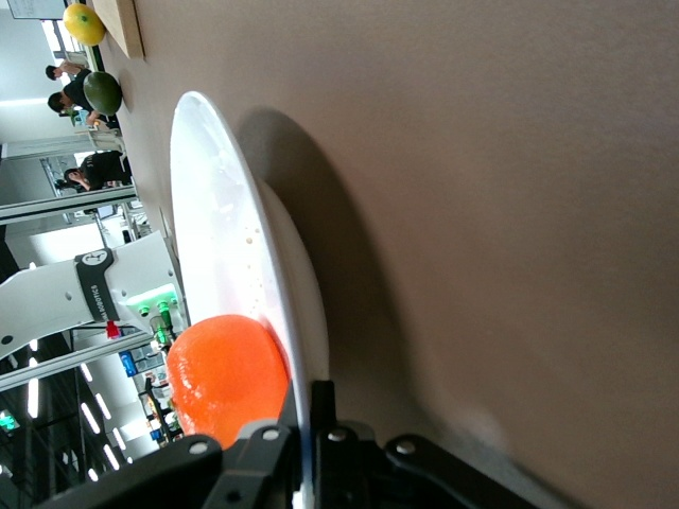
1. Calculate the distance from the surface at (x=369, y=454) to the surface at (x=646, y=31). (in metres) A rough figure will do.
approx. 0.11 meters
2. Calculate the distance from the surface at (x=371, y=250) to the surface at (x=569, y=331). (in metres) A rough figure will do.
approx. 0.07 meters
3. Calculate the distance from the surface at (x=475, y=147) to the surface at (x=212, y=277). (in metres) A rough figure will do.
approx. 0.23 meters
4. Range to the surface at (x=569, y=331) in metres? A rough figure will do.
approx. 0.08 meters
